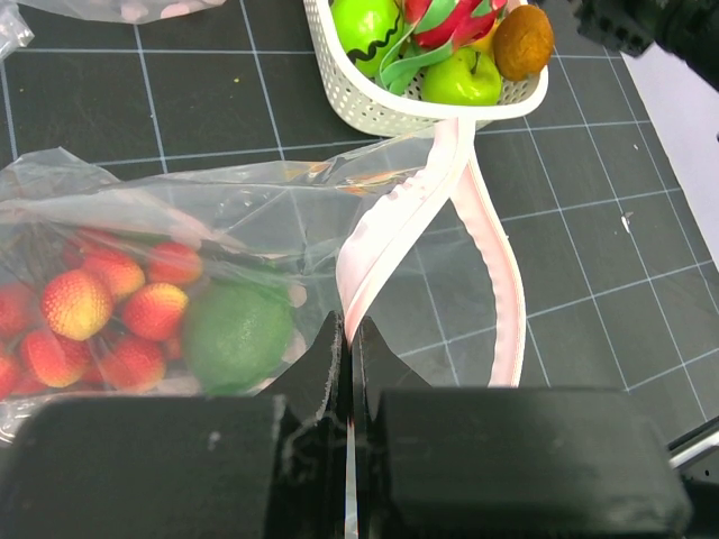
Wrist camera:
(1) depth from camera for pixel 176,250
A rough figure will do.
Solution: about 35 cm
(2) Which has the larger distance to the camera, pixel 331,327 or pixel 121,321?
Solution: pixel 121,321
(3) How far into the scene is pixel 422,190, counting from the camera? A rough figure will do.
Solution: about 13 cm
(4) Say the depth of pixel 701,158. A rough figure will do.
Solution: about 63 cm
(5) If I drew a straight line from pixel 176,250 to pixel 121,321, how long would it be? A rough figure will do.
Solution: about 7 cm
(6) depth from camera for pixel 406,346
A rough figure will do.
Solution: about 41 cm
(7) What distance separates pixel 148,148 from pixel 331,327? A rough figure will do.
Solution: about 32 cm
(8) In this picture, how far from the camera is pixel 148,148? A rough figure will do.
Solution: about 37 cm
